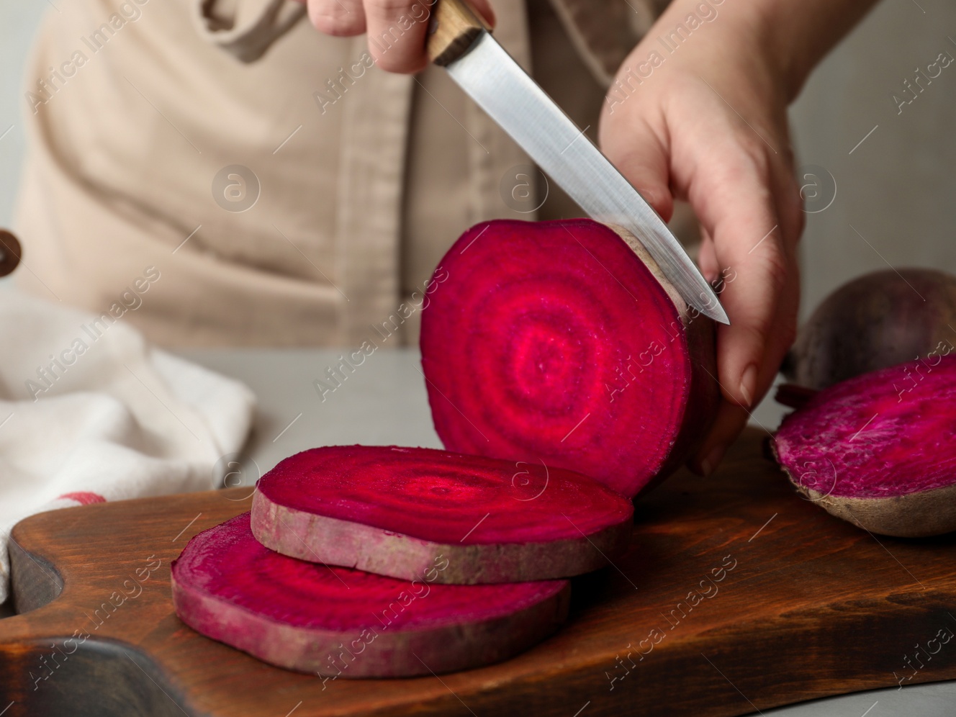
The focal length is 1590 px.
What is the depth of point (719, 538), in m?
0.420
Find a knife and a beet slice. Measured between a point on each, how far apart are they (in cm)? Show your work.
Knife: pixel (556, 141), depth: about 44.3 cm
Beet slice: pixel (351, 611), depth: about 35.3 cm
Difference across the image: about 12.8 cm
Depth difference = 44.3 - 35.3 = 9.0 cm
Total distance = sqrt(difference across the image^2 + depth difference^2) = sqrt(12.8^2 + 9.0^2) = 15.6 cm
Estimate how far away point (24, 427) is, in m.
0.507
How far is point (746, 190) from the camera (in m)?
0.460
